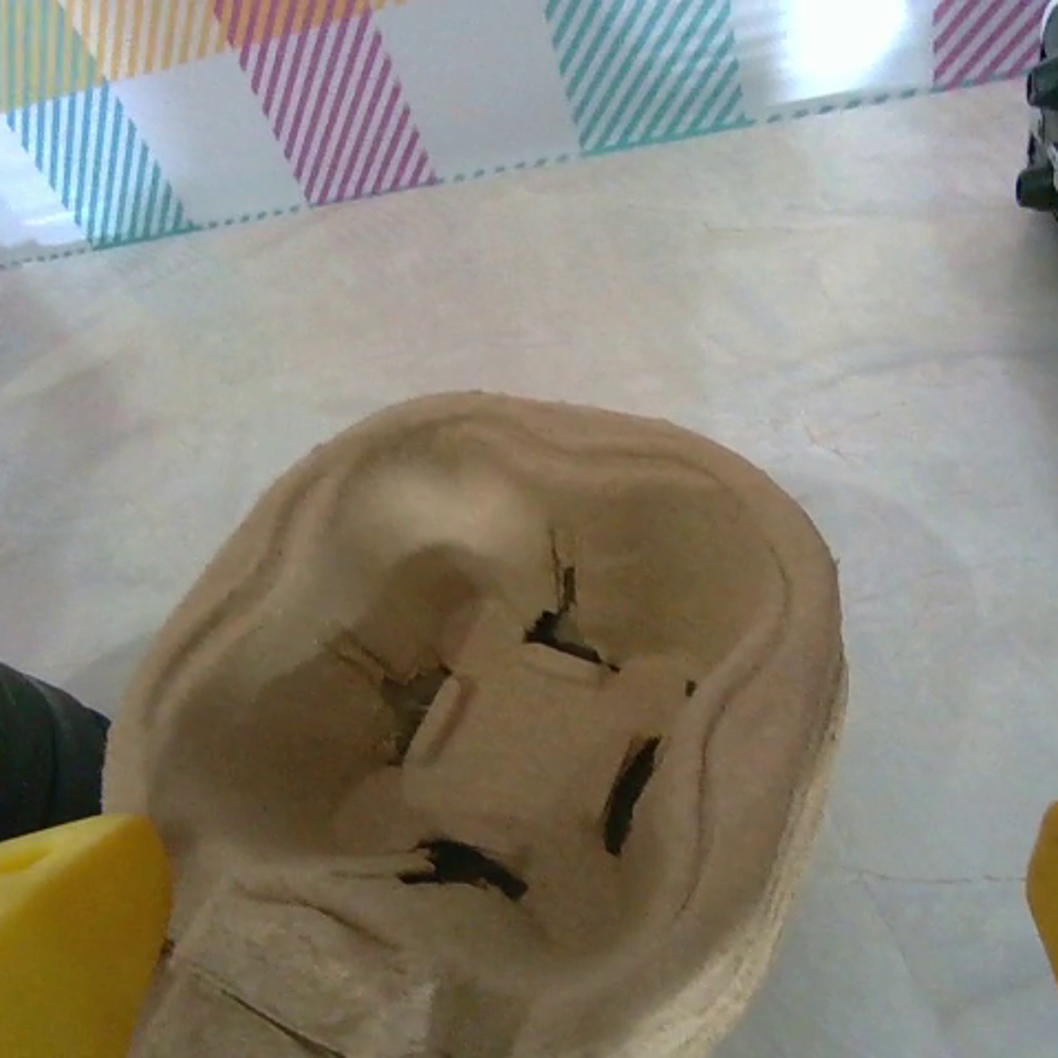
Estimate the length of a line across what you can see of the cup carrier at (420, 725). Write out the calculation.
Real size ≈ 11.3 cm
Edges: (113, 725), (840, 725)
Apparent size = 840 - 113 = 727 px
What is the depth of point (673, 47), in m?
0.42
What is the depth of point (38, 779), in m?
0.19
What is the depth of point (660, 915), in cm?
10.8
